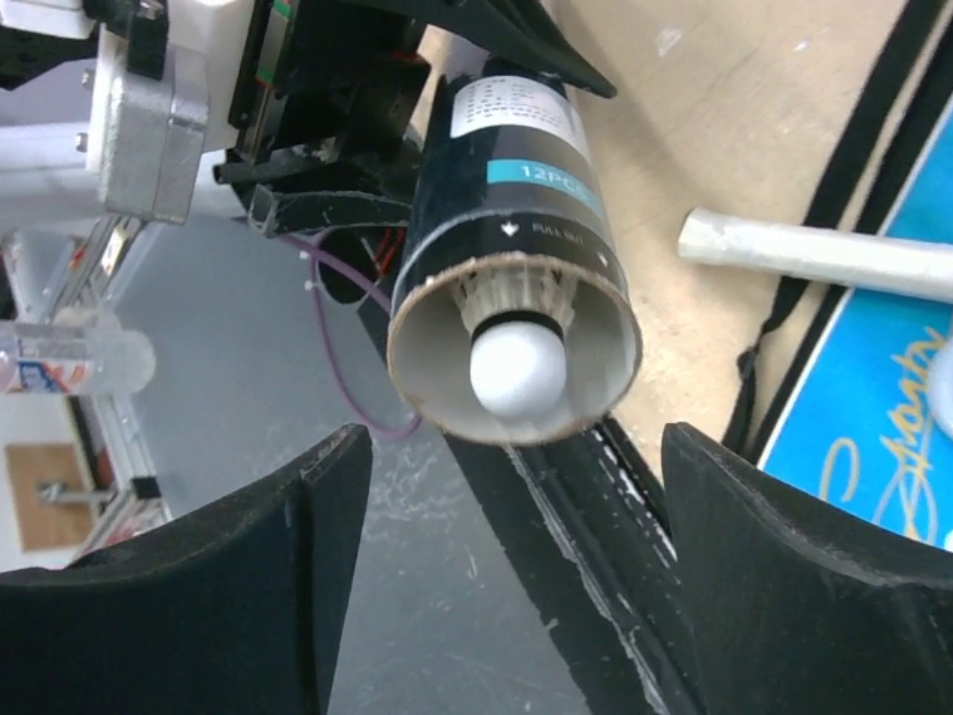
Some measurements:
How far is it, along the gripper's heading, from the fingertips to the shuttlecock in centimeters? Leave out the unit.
1.5
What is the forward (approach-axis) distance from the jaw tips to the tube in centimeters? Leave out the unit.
4.7
